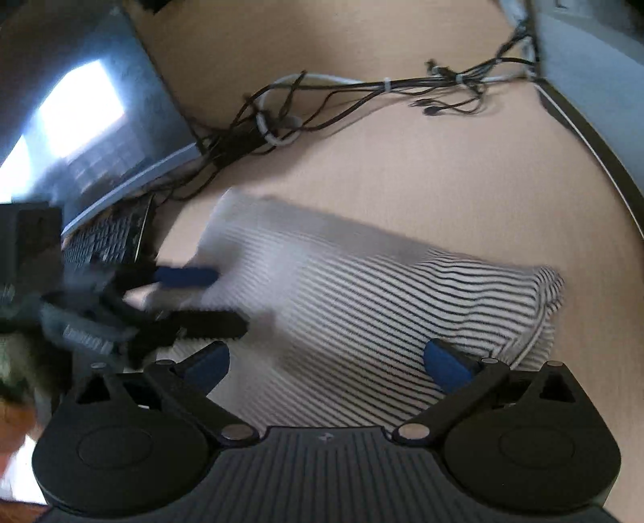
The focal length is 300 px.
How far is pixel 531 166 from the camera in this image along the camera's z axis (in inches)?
8.36

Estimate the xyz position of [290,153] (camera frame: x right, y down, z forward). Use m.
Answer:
(-0.041, -0.161, 0.375)

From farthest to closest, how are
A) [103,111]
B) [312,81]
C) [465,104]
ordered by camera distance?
[312,81] > [465,104] > [103,111]

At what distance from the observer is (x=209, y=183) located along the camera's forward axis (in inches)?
16.96

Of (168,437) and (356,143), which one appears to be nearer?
(168,437)

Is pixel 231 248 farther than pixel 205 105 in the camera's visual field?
No

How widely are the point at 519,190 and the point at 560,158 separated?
2.81 inches

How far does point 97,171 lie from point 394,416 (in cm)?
43.9

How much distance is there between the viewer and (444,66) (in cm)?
31.8

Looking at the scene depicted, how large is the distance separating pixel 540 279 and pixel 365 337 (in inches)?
4.07

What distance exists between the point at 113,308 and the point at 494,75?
47.7 centimetres

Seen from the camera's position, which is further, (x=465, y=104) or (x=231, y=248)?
(x=465, y=104)

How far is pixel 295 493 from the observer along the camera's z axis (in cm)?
4.0

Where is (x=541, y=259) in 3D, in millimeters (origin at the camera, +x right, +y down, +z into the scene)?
(152, -11, 169)

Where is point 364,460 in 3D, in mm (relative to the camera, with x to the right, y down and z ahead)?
(8, 34, 49)

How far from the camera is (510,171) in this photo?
0.220 m

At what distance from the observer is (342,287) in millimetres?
177

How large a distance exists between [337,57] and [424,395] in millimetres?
421

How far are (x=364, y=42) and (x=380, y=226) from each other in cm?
28.5

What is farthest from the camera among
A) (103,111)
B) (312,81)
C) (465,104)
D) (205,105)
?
(205,105)

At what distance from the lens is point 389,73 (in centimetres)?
35.0

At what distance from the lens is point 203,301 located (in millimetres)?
243

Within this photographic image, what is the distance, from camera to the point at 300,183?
325mm
